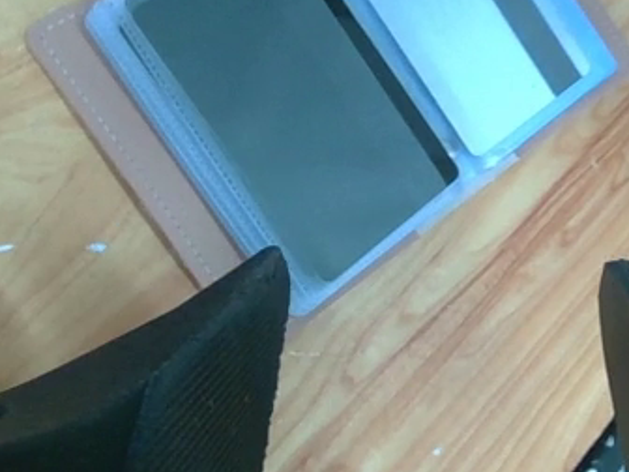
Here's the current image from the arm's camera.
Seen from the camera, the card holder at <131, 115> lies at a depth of 22 cm.
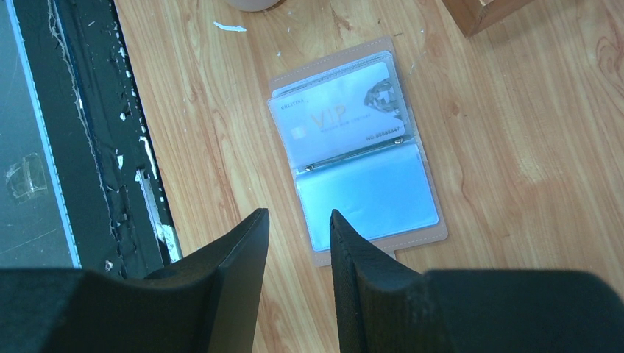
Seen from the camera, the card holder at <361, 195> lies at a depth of 24 cm.
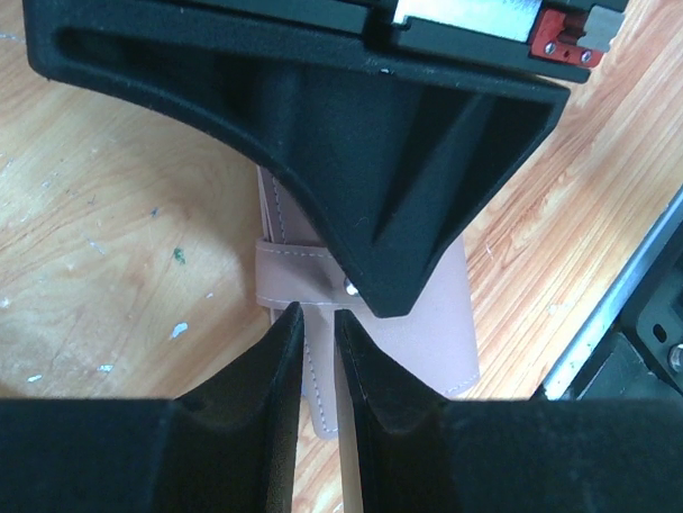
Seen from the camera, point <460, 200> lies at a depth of 13 cm.
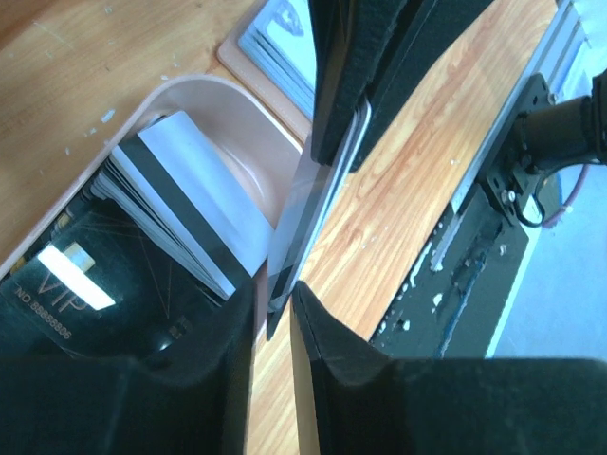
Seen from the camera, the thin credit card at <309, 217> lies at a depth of 12 cm.
